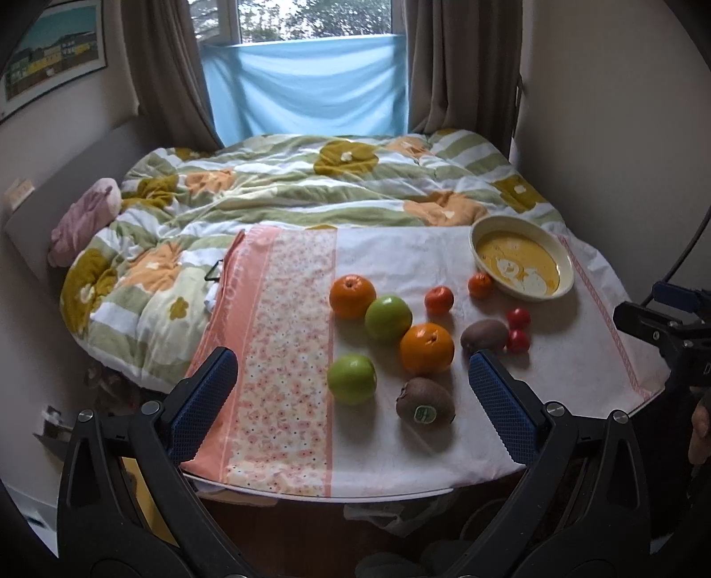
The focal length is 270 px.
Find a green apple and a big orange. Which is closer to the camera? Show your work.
Green apple: pixel (351, 378), depth ≈ 24.6 cm
Big orange: pixel (351, 295), depth ≈ 32.3 cm
Depths: 24.6 < 32.3
Answer: green apple
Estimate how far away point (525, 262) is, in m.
0.40
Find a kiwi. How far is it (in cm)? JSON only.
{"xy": [425, 404], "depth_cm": 22.8}
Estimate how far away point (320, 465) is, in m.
0.22
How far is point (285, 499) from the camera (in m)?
0.19
